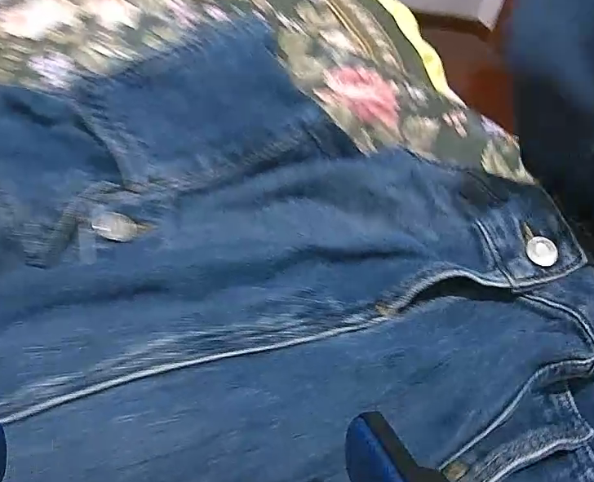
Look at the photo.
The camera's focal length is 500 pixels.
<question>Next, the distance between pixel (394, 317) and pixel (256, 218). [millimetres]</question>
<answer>Straight line: 85 mm.</answer>
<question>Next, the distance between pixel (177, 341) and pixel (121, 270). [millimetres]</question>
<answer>Straight line: 50 mm.</answer>
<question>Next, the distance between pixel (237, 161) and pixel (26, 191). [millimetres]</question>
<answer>Straight line: 112 mm.</answer>
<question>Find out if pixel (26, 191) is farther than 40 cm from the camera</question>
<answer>No.</answer>
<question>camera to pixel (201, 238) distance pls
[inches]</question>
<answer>About 9.6 in.</answer>
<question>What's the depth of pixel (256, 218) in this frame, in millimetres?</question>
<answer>That's 256 mm.</answer>
